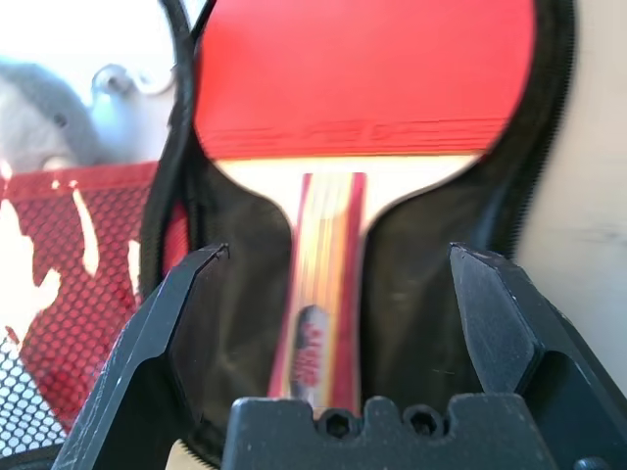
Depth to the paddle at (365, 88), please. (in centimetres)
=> 17.5 centimetres
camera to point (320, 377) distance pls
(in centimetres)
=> 13.8 centimetres
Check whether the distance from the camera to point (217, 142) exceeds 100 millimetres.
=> yes
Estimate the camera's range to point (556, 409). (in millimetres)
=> 74 millimetres
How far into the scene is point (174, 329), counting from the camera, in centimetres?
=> 8.1 centimetres
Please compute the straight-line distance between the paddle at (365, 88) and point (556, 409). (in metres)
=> 0.145 metres
